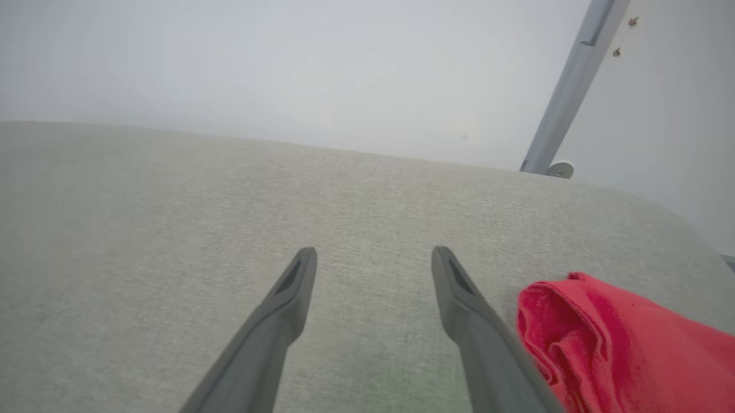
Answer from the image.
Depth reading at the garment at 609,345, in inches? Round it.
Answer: about 5 inches
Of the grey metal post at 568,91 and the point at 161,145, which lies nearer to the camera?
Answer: the point at 161,145
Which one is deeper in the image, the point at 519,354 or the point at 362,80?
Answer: the point at 362,80
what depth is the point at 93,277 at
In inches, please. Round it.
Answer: about 8 inches
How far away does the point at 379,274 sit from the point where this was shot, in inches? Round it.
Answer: about 8 inches
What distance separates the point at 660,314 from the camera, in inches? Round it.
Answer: about 6 inches
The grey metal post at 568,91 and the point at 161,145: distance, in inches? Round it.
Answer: about 22 inches
